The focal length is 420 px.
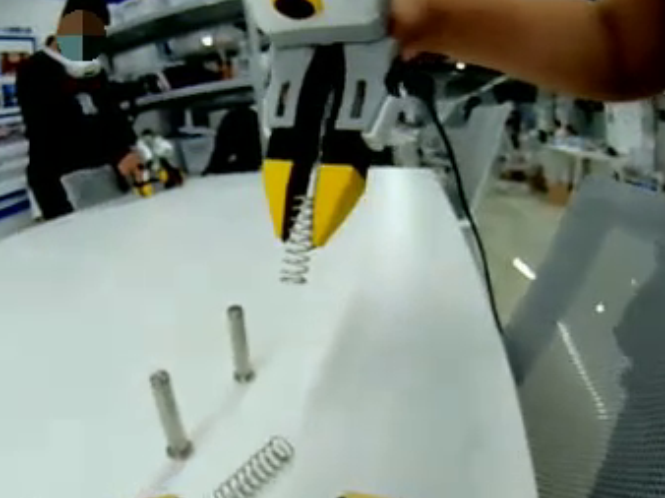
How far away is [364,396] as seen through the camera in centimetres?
28.1

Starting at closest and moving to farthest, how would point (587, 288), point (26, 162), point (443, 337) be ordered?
point (587, 288), point (443, 337), point (26, 162)

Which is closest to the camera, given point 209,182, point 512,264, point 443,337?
point 443,337

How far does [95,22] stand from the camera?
47.18 inches

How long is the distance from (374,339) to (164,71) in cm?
240.9

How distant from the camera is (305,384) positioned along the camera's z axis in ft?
0.97

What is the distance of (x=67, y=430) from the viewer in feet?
0.75

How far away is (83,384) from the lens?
283mm

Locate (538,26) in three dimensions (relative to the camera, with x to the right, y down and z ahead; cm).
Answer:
(17.5, -18.4, 27.8)

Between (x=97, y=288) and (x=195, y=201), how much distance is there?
65.6 cm

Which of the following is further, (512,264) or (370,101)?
(512,264)

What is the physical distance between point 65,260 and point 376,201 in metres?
0.68

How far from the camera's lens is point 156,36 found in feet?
8.44

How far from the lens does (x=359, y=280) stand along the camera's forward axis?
0.49 m

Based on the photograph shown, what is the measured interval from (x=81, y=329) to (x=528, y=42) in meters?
0.51

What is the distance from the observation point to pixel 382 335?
1.193 feet

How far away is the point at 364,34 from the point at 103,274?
0.51 m

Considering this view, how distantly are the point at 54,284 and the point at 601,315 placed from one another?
67.1 centimetres

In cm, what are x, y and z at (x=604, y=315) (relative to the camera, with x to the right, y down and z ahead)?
(20.5, 4.0, 26.0)

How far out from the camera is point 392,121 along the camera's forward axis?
238 mm

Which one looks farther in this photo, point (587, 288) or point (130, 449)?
point (587, 288)

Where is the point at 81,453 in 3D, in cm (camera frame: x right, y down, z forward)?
(-15.8, 13.0, 20.8)

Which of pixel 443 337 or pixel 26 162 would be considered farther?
pixel 26 162
